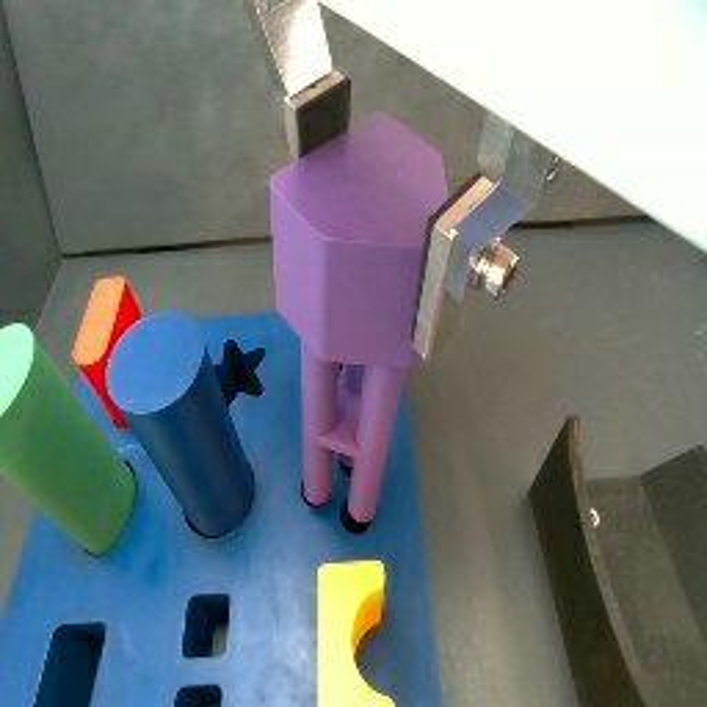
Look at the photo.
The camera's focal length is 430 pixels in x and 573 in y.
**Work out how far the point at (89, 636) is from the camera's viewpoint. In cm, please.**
Looking through the camera, the point at (89, 636) is about 24.6 cm away.

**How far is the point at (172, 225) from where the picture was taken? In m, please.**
The point at (172, 225) has a depth from the camera of 0.428 m.

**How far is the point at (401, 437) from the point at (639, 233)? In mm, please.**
Measured in 3D, the distance from the point at (401, 437) to the point at (639, 233) is 324 mm.

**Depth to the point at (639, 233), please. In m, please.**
The point at (639, 233) sits 0.423 m from the camera.

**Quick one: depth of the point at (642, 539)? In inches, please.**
Seen from the camera, the point at (642, 539) lies at a depth of 11.0 in.

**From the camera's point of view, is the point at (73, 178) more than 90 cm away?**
No.

